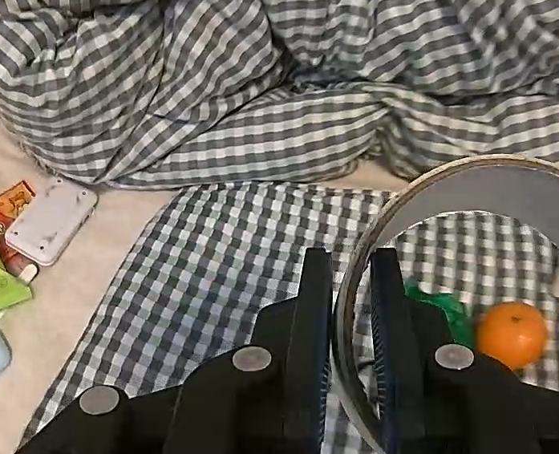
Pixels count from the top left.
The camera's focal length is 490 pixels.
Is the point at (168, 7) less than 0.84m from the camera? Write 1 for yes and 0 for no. 1
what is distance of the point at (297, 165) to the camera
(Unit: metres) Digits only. 0.477
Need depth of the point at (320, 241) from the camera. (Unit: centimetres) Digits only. 46.3
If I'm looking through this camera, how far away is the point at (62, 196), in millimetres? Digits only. 504
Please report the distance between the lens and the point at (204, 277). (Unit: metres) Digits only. 0.442
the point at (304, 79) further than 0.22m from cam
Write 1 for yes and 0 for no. 1
